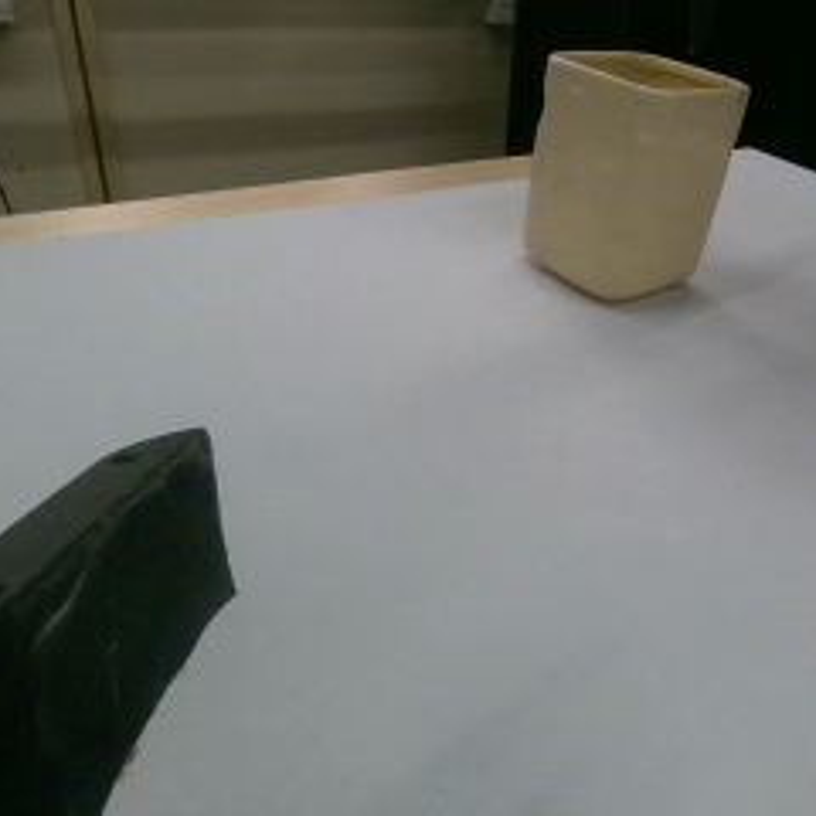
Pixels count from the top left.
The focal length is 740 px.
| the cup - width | 10 centimetres |
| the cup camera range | 34 centimetres |
